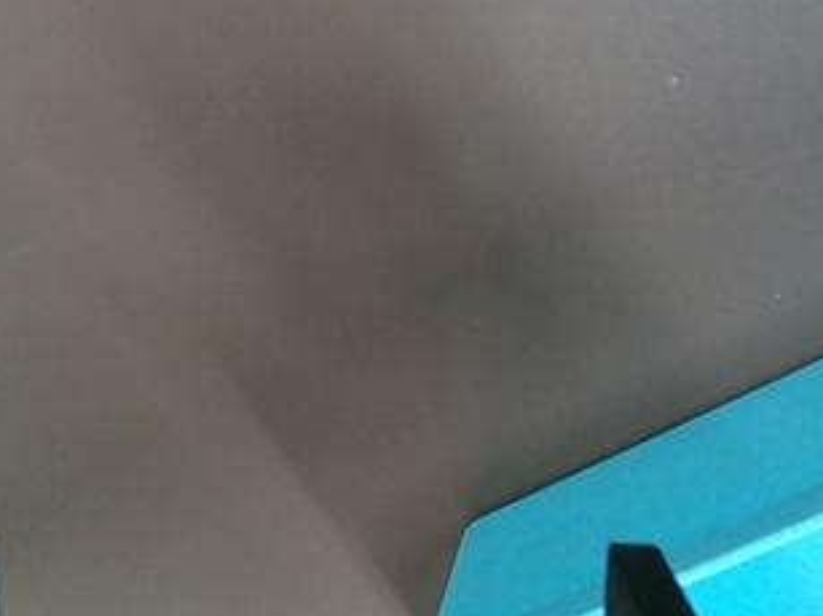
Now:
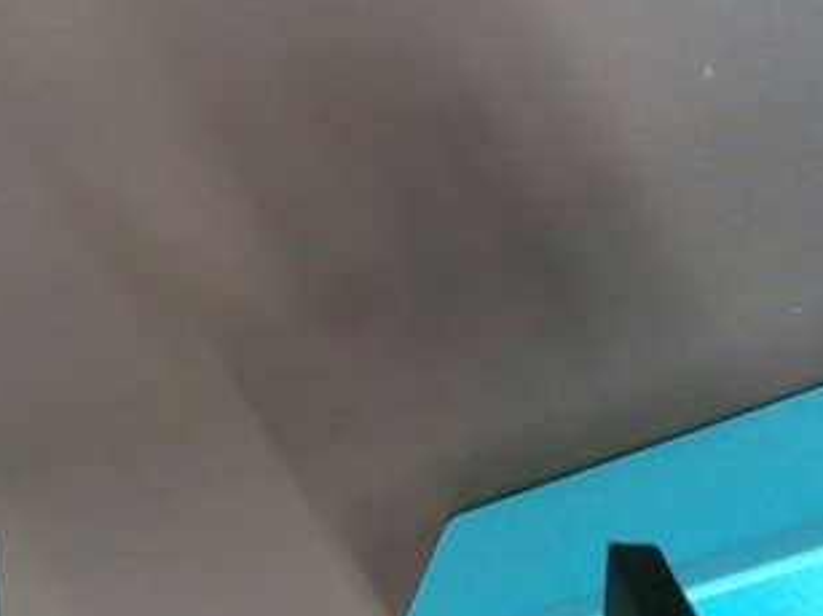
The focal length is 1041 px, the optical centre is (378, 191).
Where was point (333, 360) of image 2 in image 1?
[344, 382]
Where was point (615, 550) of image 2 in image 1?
on the gripper
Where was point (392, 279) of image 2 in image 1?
[394, 300]
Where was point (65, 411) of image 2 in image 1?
[88, 454]
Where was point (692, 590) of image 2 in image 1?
[701, 569]
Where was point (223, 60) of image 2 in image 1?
[216, 105]
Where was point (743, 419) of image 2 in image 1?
[737, 402]
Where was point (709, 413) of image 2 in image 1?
[704, 400]
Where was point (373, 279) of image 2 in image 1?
[376, 302]
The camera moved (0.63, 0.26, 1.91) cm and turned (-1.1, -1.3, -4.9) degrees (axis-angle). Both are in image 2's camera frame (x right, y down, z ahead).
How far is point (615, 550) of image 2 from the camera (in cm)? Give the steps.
Same point in image 1: it moves with the camera, so can't triangulate
Depth by eye: about 14.0 cm
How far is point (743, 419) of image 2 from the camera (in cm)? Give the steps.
Same point in image 1: (737, 402)
Lens distortion: small
With the camera's turn undone = (737, 402) rotated by (1.1, 1.3, 4.9) degrees = (743, 414)
Shift in y = 414 - 419 = -5 px, too small to triangulate
Depth by eye: about 36.6 cm
